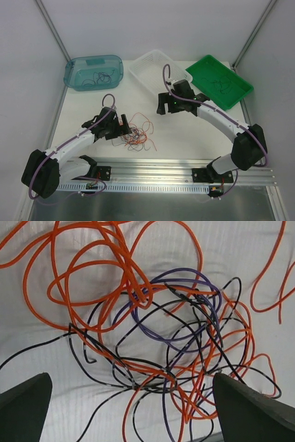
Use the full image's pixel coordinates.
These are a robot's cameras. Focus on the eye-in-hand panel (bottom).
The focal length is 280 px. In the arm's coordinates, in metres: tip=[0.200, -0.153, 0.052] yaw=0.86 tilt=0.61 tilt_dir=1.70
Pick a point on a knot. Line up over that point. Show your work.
Knot: at (168, 338)
Spot straight below the gripper: (97, 352)
Offset right in the image ≈ 0.054 m
Offset up in the image ≈ -0.001 m
Image right, in the arm's axes = (cos(yaw), sin(yaw)) = (cos(0.86), sin(0.86)) = (0.652, 0.758)
Image up, in the arm's axes = (-sin(yaw), cos(yaw)) = (-0.758, 0.652)
Move = offset right * image right + offset up * image up = 0.054 * (0.652, 0.758) + (-0.001) * (-0.758, 0.652) = (0.036, 0.040) m
Target = tip + move = (0.200, -0.153) + (0.036, 0.040) = (0.236, -0.113) m
Distance to move = sqrt(0.036^2 + 0.040^2) = 0.054 m
Already lined up (within 0.02 m)? 0.054 >= 0.02, so no
